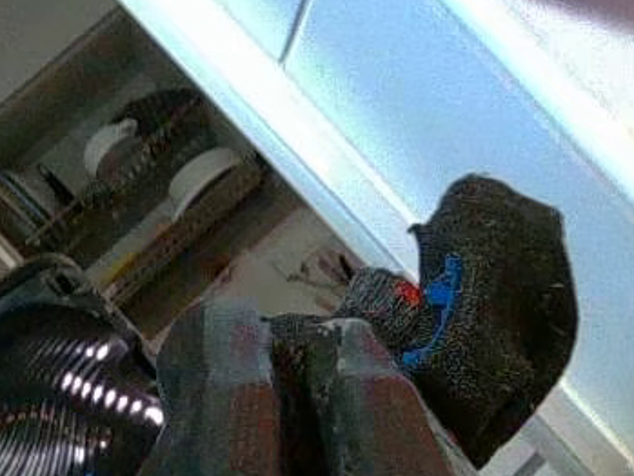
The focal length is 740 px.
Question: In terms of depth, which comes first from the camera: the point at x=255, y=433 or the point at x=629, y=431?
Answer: the point at x=255, y=433

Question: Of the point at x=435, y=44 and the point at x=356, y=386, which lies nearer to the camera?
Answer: the point at x=356, y=386

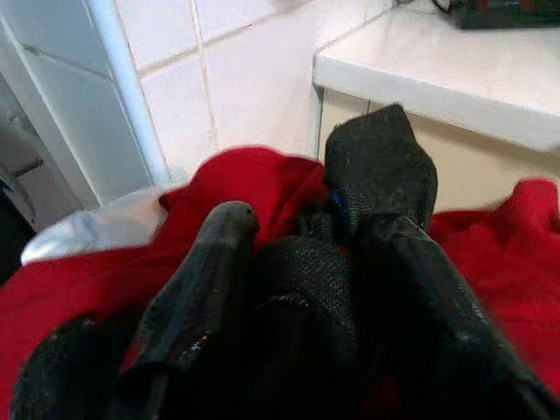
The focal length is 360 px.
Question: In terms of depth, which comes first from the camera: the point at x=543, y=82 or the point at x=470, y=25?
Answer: the point at x=543, y=82

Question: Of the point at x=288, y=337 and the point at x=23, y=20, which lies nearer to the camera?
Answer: the point at x=288, y=337

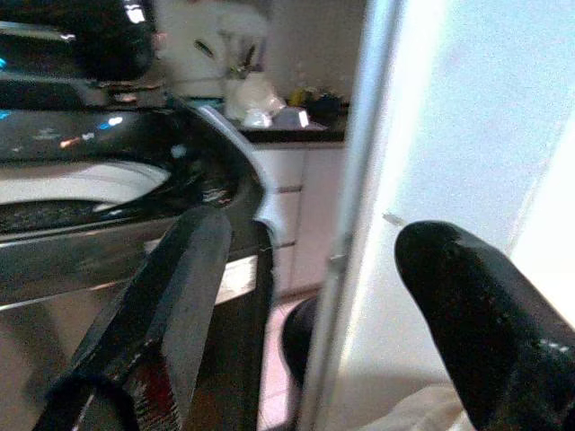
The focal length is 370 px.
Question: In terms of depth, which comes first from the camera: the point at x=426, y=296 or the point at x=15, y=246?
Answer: the point at x=426, y=296

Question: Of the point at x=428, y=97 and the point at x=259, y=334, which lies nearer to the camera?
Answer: the point at x=428, y=97

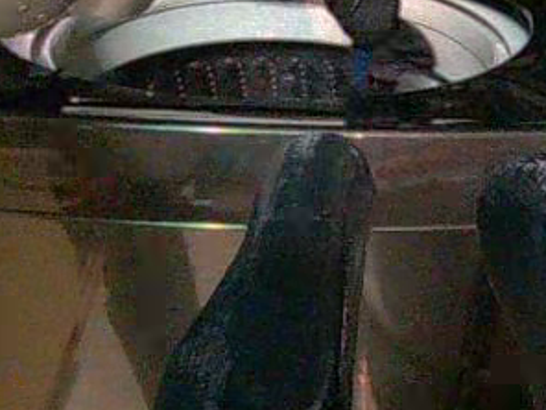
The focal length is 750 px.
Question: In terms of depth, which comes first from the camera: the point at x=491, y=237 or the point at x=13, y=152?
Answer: the point at x=491, y=237

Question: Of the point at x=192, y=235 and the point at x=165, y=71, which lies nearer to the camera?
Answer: the point at x=192, y=235

